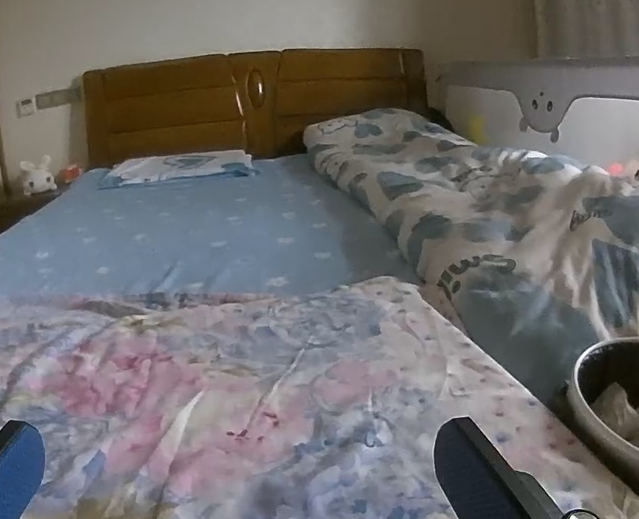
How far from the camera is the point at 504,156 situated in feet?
4.340

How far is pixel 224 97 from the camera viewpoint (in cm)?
229.0

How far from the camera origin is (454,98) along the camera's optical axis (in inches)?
86.75

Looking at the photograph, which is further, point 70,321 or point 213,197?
point 213,197

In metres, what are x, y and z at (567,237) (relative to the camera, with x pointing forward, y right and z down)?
(0.642, 0.370, -0.037)

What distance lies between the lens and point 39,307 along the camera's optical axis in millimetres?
687

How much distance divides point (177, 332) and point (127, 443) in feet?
0.605

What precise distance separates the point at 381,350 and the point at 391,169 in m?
1.053

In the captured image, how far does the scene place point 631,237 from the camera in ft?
1.930

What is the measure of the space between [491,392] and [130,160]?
2.160 metres

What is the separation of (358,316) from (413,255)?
37.0 cm

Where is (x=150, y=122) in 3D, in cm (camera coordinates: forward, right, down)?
(226.9, -83.8, -70.9)

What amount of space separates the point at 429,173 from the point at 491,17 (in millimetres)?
1641

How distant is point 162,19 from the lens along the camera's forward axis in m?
2.180

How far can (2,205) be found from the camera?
1982mm

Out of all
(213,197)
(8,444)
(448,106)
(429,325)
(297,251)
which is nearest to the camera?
(8,444)

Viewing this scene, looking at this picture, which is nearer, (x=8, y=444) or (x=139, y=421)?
(x=8, y=444)

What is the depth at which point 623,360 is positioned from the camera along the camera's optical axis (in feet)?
1.315

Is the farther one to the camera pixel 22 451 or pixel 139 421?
pixel 139 421

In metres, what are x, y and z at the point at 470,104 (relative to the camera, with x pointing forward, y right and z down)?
(2.025, 0.701, -0.697)

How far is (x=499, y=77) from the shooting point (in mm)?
1728

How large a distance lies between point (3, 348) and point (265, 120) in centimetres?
206.0

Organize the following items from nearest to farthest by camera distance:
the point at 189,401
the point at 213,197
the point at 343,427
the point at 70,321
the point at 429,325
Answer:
1. the point at 343,427
2. the point at 189,401
3. the point at 429,325
4. the point at 70,321
5. the point at 213,197
